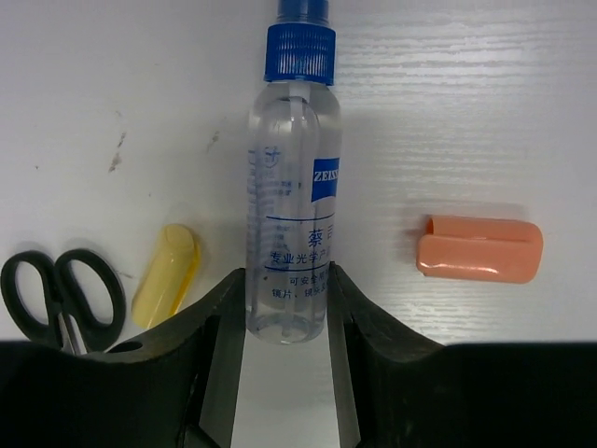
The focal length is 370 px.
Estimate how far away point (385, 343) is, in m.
0.07
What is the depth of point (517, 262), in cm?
13.2
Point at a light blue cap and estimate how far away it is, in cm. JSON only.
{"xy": [301, 41], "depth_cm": 11.1}
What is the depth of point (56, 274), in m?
0.17
